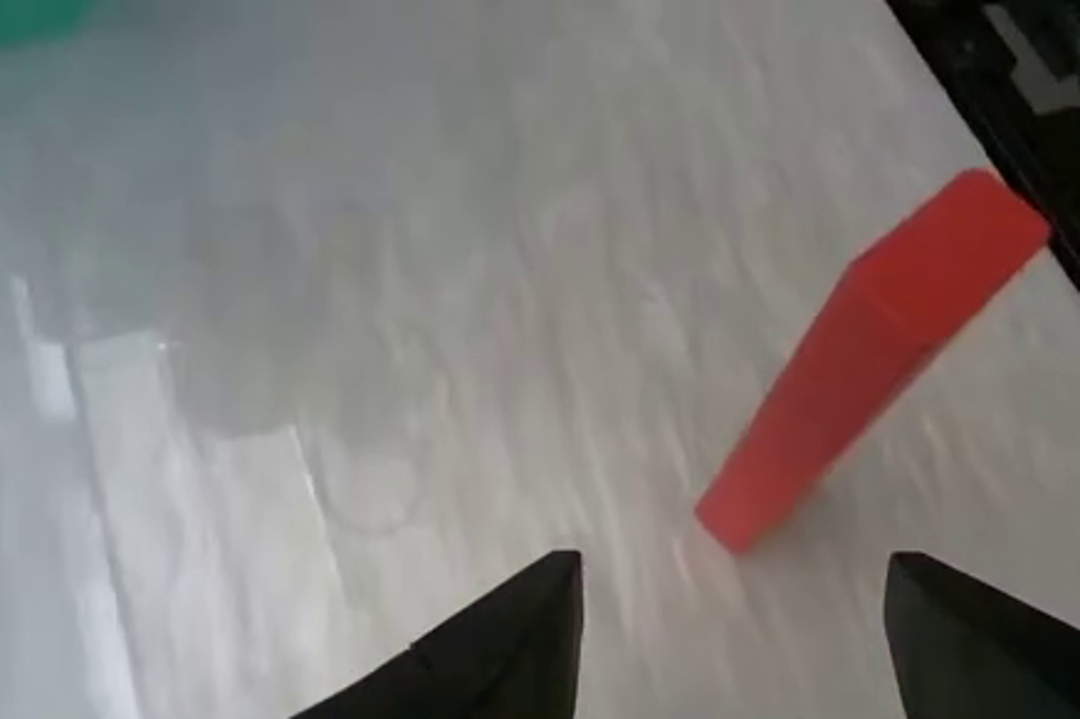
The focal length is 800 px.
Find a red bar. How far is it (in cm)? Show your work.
Position in the image: (873, 352)
Opposite edges: (815, 318), (896, 395)
Size in the image = sqrt((896 - 815)^2 + (395 - 318)^2) = 112 px
Real size: about 1.4 cm
Depth = focal length * real size / size in the image = 800 * 1.4 / 112 = 10.0 cm
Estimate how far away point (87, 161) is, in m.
0.193
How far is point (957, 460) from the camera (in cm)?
19.2
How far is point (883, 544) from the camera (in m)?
0.181
